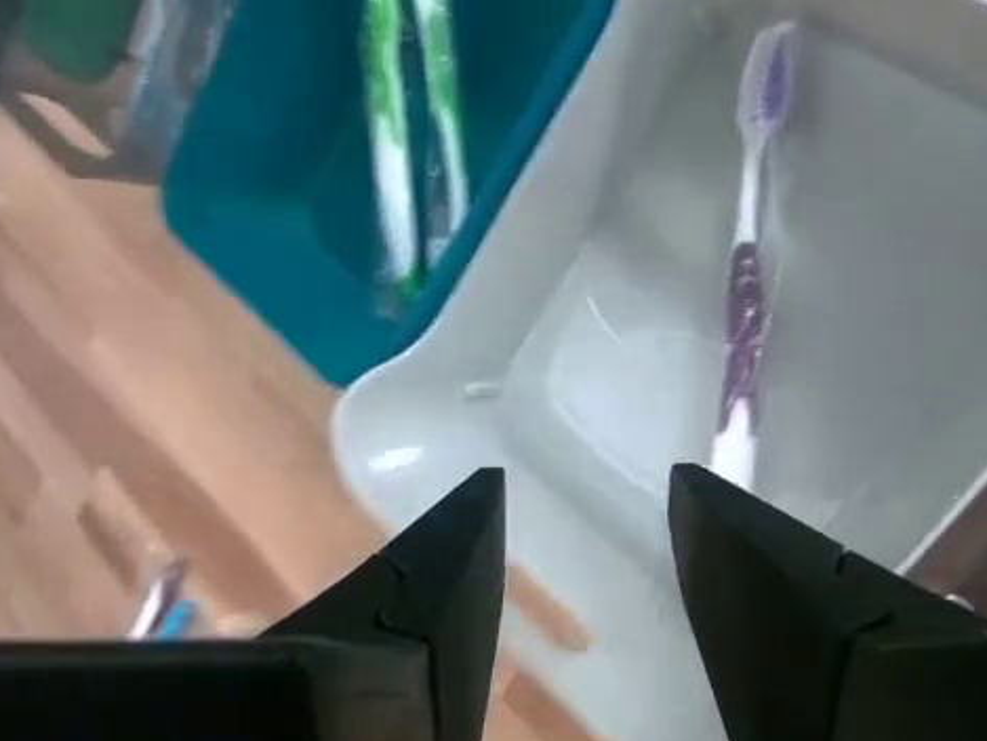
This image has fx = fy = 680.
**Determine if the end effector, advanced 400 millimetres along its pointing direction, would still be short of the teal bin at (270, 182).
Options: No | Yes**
No

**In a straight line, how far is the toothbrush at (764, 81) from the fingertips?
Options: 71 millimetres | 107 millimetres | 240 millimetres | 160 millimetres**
160 millimetres

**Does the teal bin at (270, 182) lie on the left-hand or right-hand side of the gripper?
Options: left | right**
left

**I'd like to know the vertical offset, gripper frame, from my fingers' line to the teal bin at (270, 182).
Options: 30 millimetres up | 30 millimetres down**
30 millimetres up

